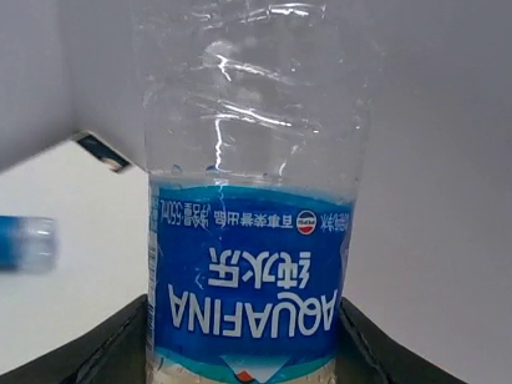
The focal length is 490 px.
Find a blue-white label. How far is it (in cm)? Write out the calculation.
Location: (248, 261)
Opposite edges: (240, 383), (253, 188)
Size in pixels = √((253 − 240)² + (383 − 188)²) = 195 px
Physical size ≈ 4.5 cm
Distance from the camera = focal length × physical size / size in pixels = 490 × 4.5 / 195 = 11.3 cm
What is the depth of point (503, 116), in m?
0.403
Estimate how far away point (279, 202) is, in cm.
10.8
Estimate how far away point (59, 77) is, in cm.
77.6
